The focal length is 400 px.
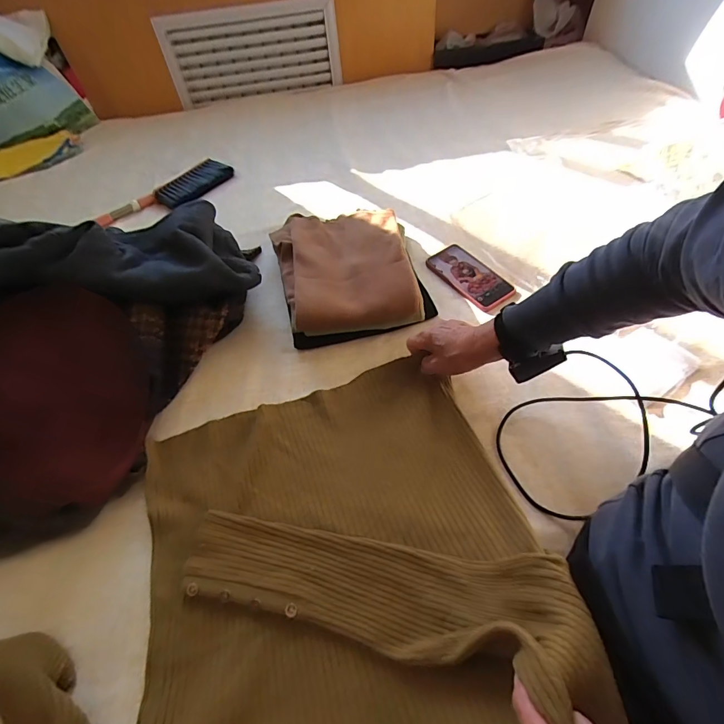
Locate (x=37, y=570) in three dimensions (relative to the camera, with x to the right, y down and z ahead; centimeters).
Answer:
(-37.5, 24.0, 46.6)

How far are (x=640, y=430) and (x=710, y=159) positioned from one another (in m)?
0.538

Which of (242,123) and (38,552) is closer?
(38,552)

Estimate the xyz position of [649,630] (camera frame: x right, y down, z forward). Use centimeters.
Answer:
(20.0, 18.7, 28.1)

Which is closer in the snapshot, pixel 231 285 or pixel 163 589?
pixel 163 589

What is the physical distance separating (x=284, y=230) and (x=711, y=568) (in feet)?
2.379

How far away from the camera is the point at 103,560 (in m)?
0.470

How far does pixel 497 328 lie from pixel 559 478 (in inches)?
7.96

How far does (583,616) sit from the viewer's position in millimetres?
312

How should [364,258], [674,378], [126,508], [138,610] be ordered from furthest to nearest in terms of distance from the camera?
1. [364,258]
2. [674,378]
3. [126,508]
4. [138,610]

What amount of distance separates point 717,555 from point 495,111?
3.861 ft

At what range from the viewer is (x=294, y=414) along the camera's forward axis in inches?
22.99

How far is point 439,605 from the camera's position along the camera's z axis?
1.330 feet

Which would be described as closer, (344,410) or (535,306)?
(535,306)

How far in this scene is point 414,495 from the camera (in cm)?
50.0

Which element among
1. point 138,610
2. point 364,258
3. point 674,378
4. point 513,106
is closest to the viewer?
point 138,610

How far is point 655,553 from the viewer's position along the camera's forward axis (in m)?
0.299

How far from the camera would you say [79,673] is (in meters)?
0.404

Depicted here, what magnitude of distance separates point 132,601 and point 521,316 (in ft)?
1.745

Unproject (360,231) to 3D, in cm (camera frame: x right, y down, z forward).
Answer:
(-0.4, -24.2, 74.8)

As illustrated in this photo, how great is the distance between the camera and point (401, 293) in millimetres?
644

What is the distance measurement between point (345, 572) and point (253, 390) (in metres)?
0.296

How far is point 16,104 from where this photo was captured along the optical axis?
104.2cm
